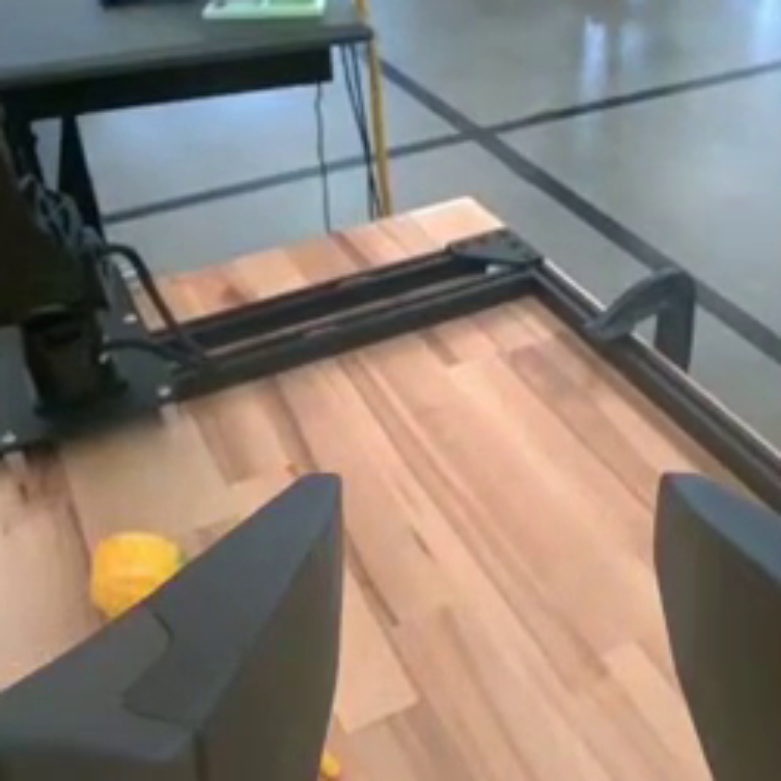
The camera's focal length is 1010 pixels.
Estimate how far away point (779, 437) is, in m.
1.954
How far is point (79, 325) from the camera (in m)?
0.672
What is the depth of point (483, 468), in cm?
66.4
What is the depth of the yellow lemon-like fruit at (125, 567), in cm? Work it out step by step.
Actual span ≈ 4.9 cm
Opposite edges: (91, 596), (163, 536)
Span in pixels = √((163 - 91)² + (596 - 536)²) = 94 px
Depth = focal length × actual span / span in pixels = 1010 × 4.9 / 94 = 52.6 cm
